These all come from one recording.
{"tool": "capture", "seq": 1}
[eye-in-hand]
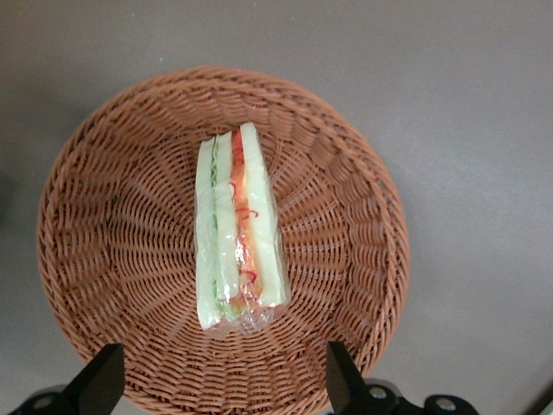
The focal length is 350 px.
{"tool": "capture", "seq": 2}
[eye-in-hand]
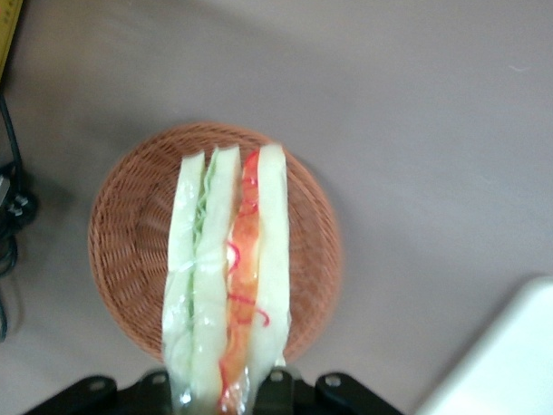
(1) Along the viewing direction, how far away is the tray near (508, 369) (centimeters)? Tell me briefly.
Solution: Looks like 41.2 cm.
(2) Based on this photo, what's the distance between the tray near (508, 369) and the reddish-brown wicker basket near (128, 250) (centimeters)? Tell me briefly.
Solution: About 47.7 cm, straight-line.
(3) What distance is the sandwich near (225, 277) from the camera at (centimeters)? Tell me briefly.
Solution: Roughly 11.8 cm.
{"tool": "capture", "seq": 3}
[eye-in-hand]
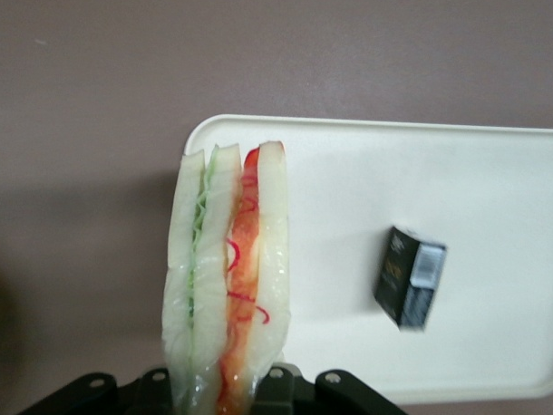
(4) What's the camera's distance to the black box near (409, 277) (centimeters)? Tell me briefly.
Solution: 28.1 cm from the camera.
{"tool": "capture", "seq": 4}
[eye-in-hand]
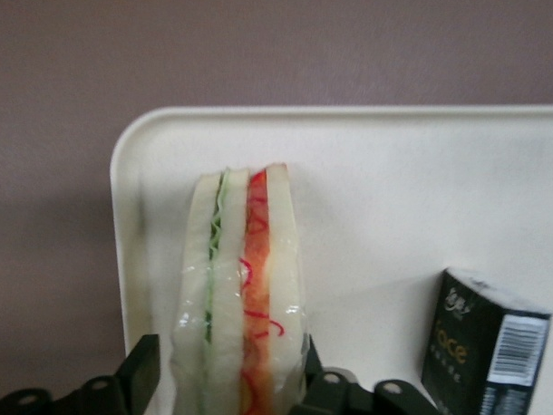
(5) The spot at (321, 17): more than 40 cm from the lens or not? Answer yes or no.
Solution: No
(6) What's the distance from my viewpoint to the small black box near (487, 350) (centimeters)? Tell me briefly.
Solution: I'd say 16.1 cm.
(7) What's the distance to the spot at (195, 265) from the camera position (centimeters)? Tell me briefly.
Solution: Depth: 13.9 cm.
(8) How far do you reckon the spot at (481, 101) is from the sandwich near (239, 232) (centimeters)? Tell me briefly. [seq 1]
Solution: Estimated: 22.5 cm.
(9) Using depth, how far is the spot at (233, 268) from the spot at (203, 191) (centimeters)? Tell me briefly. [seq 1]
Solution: Estimated: 6.0 cm.
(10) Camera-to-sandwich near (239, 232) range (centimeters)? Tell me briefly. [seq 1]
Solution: Somewhere near 24.3 cm.
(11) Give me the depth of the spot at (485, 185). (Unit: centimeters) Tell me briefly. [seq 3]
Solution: That's 32.8 cm.
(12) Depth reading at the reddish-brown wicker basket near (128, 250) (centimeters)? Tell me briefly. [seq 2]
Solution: 43.3 cm, roughly.
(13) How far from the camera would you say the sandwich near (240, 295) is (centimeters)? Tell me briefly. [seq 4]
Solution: About 12.9 cm.
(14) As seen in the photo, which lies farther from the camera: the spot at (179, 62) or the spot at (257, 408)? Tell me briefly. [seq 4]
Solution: My answer is the spot at (179, 62).
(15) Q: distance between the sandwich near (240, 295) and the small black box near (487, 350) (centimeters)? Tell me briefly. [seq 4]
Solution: Around 12.0 cm, point to point.
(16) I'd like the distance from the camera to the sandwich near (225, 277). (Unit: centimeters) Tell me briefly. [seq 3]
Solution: Estimated at 11.9 cm.
